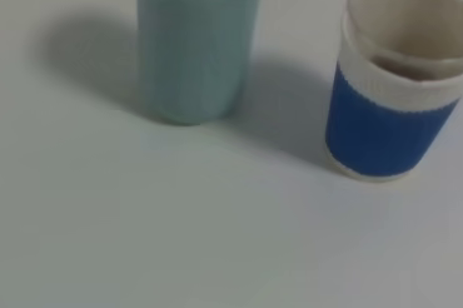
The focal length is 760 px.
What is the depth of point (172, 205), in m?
0.424
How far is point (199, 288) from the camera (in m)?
0.396
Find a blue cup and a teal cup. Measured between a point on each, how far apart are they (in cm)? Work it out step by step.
Blue cup: pixel (418, 25), depth ≈ 38.8 cm
Teal cup: pixel (193, 25), depth ≈ 40.3 cm
Offset in the image plane ≈ 11.2 cm
Depth offset = 40.3 - 38.8 = 1.5 cm
Total distance = √(offset in the image plane² + depth offset²) = √(11.2² + 1.5²) = 11.3 cm
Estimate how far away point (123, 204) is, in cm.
42.5
